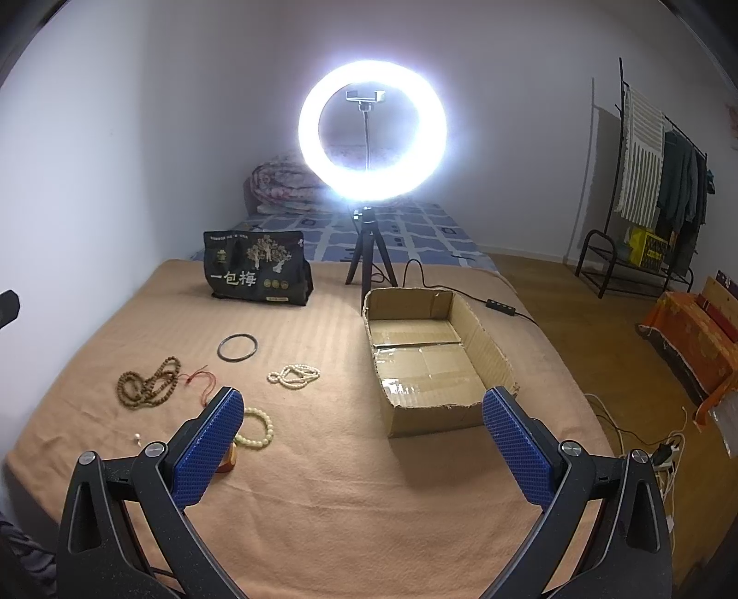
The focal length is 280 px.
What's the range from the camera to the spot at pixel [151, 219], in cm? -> 61.3cm.
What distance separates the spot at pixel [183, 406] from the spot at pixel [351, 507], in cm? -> 26.6cm.
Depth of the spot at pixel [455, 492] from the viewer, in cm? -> 24.9cm.
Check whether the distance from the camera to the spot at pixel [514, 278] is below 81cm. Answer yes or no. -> No.
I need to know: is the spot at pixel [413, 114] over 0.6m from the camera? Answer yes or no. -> No.
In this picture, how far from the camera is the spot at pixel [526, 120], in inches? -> 51.7in.
